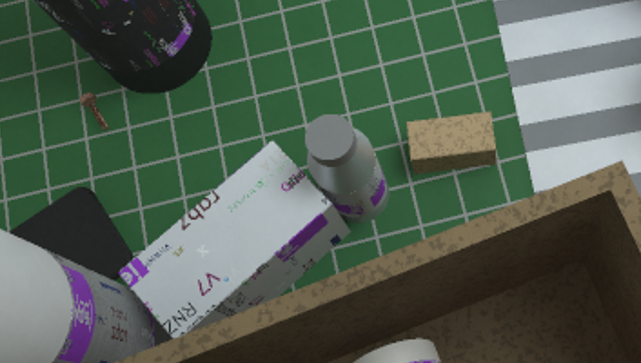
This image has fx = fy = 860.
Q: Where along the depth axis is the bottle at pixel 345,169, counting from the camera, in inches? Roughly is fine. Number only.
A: 21
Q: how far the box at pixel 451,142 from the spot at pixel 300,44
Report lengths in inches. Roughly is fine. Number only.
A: 6
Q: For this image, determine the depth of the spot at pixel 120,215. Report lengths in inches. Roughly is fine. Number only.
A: 27
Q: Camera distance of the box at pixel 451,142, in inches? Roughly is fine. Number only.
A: 24
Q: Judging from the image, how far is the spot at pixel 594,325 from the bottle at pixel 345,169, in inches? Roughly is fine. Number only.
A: 8
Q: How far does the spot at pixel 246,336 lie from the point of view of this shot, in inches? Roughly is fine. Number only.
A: 18
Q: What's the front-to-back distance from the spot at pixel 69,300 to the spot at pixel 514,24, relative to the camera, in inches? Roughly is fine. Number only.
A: 7
